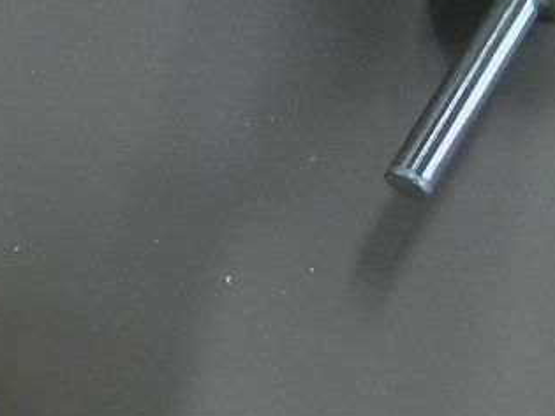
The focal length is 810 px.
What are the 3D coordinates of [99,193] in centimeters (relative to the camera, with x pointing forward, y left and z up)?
(36.7, 8.1, 0.7)

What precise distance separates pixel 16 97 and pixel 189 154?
0.085 metres

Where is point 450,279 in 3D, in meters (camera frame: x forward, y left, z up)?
(0.370, -0.075, -0.032)

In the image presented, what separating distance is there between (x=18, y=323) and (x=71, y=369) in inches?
1.27

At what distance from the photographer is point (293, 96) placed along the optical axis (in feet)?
1.236

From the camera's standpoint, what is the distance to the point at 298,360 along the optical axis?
0.363m

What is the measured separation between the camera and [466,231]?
37.3cm

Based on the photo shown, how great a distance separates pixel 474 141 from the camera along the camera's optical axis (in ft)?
1.240

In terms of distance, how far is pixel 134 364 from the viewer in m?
0.359

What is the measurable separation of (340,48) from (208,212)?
0.095 m

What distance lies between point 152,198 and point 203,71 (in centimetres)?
6.3

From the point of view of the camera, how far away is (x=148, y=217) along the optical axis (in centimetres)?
36.7

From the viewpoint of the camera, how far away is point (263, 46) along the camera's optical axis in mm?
379

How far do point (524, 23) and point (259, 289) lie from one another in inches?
6.00

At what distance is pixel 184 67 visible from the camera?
0.376 metres

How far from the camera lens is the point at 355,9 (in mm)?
383

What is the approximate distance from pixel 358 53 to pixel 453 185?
7.3 cm

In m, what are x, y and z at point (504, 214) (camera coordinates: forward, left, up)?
(0.375, -0.099, -0.003)
